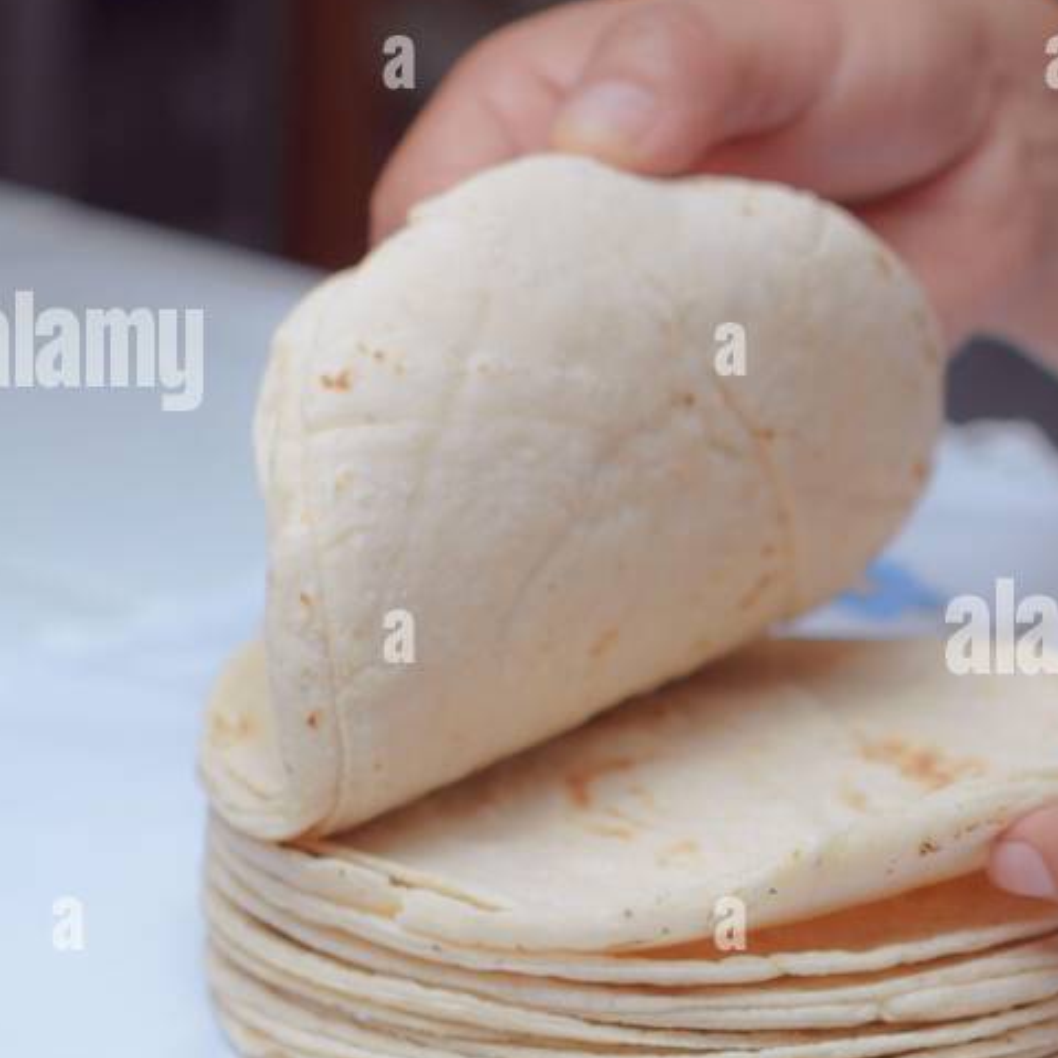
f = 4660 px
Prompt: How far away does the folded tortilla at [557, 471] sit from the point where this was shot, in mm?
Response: 685

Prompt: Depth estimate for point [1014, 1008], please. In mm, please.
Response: 667

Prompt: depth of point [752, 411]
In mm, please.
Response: 719

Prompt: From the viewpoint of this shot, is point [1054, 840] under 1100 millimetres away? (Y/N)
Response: Y.

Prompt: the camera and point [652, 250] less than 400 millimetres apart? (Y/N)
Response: N.

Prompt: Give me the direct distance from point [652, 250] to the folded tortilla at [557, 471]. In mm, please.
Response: 40

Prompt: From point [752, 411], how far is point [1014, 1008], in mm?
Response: 111

